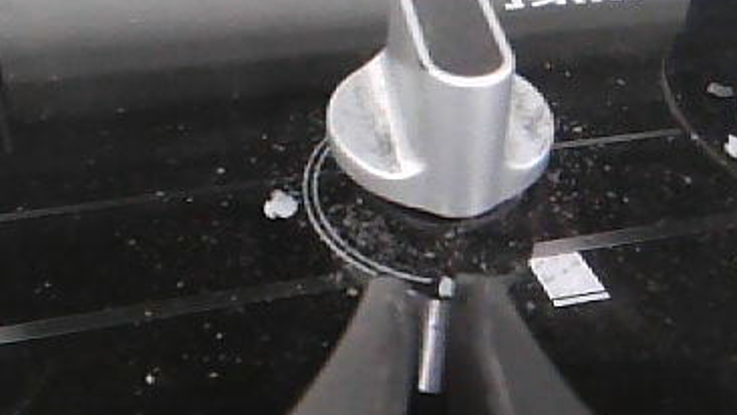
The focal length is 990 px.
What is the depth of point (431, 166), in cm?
17.1
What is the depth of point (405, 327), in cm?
9.7
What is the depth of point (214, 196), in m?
0.189
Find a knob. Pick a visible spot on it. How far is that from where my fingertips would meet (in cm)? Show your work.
Where the fingertips would meet: at (432, 348), depth ≈ 11.6 cm
Knob: at (437, 125), depth ≈ 16.7 cm
Ahead = object depth - fingertip depth = 16.7 - 11.6 = 5.1 cm
Right of the fingertips ≈ 0.1 cm
Down from the fingertips ≈ -2.3 cm
Distance = √(ahead² + right² + down²) = √(5.1² + 0.1² + (-2.3)²) = 5.6 cm
